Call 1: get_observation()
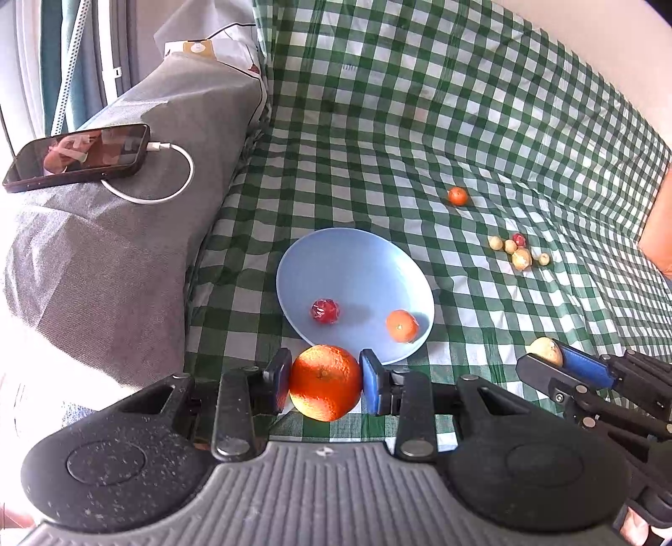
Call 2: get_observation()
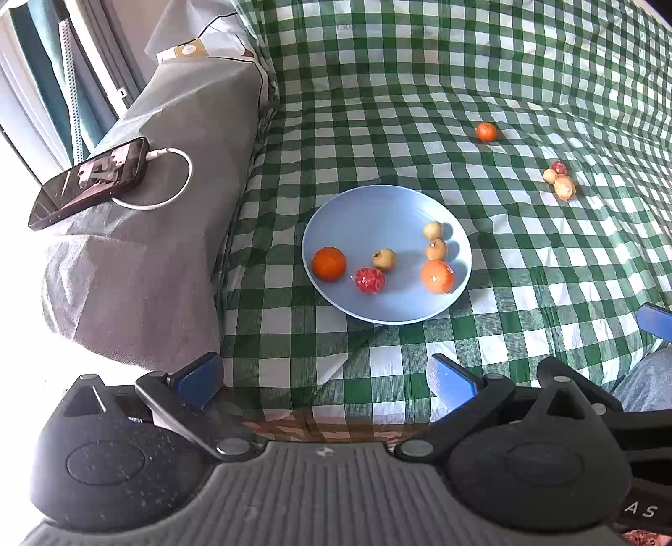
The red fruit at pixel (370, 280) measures 3 cm across.
